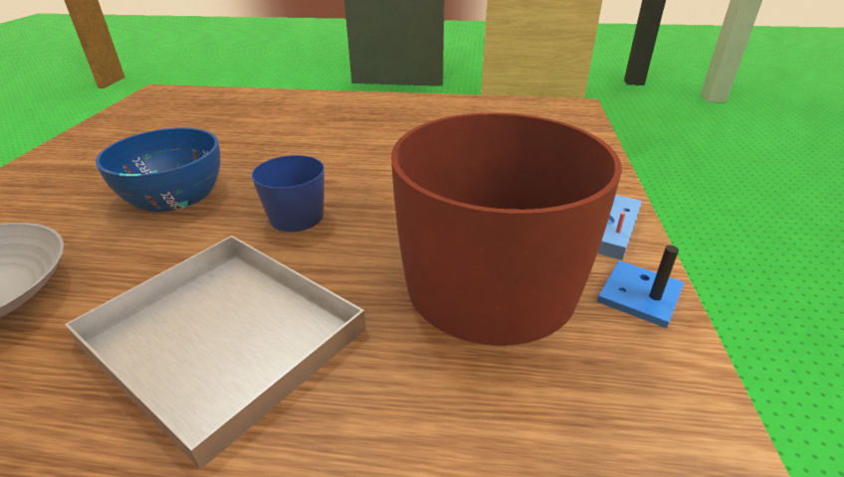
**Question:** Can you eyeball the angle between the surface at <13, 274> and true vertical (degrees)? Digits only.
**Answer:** 90

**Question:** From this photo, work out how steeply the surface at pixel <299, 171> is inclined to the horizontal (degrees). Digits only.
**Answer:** 83

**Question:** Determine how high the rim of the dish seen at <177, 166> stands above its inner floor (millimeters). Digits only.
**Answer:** 60

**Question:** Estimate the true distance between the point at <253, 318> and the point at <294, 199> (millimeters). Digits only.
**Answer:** 150

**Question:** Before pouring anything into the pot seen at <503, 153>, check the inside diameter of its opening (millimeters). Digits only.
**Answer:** 182

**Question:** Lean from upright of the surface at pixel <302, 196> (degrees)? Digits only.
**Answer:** 7

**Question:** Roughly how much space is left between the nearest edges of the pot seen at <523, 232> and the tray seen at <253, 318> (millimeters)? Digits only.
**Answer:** 49

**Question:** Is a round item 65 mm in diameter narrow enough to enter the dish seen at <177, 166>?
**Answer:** Yes.

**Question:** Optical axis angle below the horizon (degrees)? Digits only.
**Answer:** 35

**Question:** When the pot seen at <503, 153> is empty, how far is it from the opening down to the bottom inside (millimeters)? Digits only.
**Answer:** 142

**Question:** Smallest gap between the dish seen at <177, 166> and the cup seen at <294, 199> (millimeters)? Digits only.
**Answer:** 77

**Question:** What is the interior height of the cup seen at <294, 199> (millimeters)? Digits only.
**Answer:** 62

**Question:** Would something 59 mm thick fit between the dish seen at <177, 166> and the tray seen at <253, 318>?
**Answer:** Yes.

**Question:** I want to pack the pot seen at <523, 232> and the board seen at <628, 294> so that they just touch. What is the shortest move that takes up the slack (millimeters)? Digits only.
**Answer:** 17

